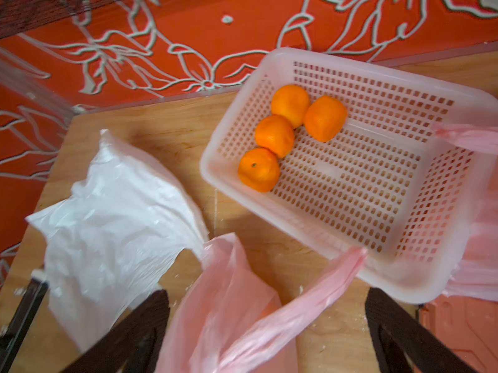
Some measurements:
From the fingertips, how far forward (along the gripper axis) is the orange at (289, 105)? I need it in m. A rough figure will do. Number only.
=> 0.33
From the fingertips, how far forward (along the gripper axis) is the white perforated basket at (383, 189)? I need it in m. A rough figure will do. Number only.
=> 0.25
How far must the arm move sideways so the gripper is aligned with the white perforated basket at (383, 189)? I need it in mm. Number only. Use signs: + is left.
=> -190
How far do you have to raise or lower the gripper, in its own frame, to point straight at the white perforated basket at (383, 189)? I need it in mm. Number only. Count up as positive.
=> -79
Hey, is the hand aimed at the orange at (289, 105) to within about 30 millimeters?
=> nope
